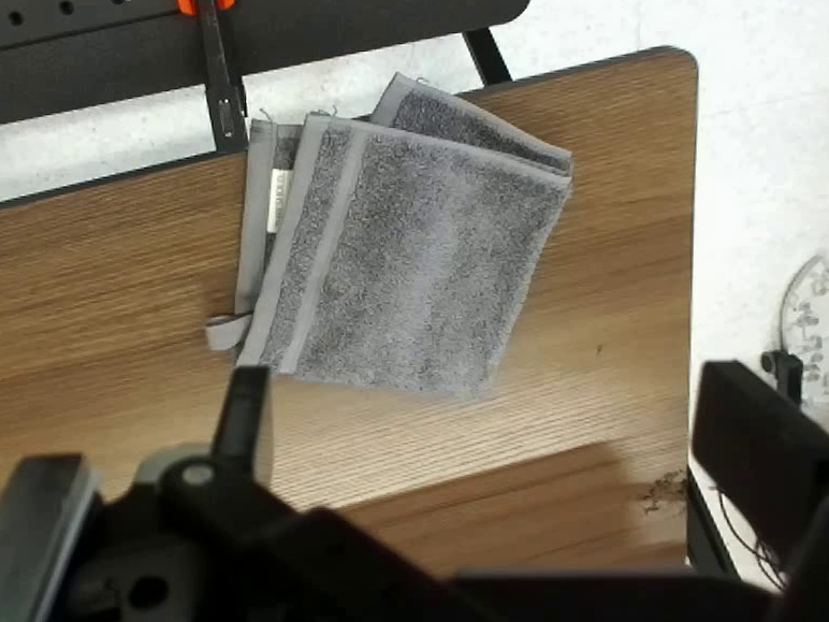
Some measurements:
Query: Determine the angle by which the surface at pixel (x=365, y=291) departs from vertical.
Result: 83 deg
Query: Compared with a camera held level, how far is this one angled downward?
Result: 60 deg
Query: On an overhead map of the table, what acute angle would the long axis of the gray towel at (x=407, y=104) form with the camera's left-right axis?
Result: 17 deg
